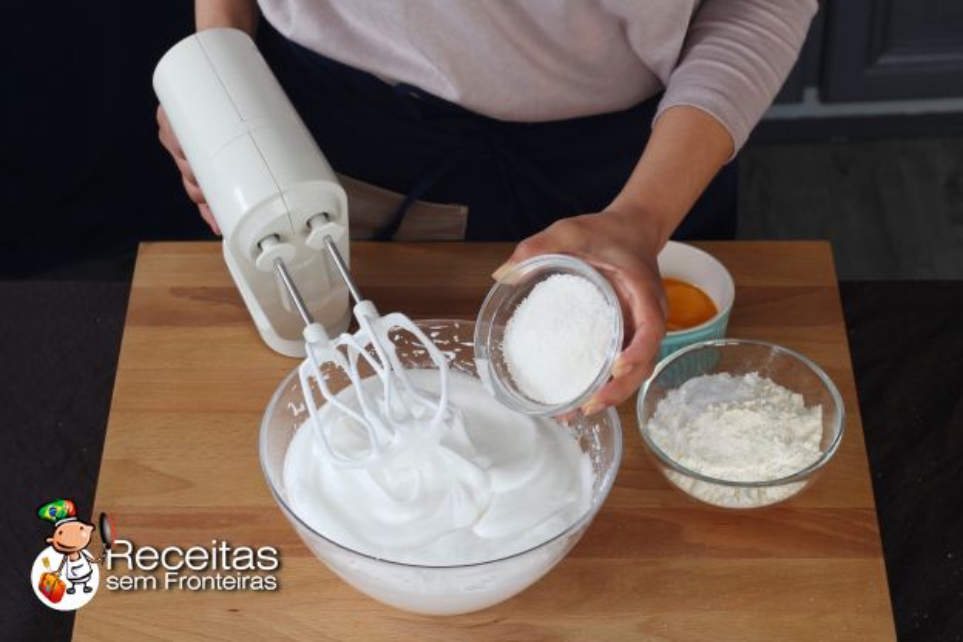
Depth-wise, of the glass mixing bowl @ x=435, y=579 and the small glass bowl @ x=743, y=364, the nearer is the glass mixing bowl.
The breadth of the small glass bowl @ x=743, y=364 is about 0.14 meters.
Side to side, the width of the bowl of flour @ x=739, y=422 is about 0.14 meters.
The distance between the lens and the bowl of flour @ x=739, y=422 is 1.24 meters.
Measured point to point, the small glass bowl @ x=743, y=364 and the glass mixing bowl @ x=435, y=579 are 0.31 meters apart.
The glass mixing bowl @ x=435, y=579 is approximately 0.20 meters in width.
